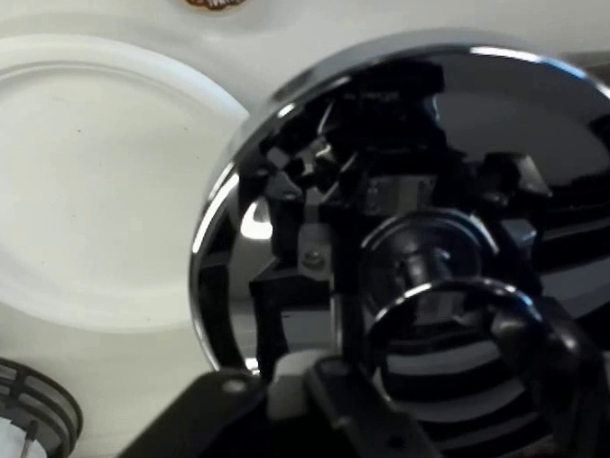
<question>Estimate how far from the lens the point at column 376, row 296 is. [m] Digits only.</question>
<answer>0.166</answer>
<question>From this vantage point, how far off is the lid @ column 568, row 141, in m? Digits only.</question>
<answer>0.171</answer>
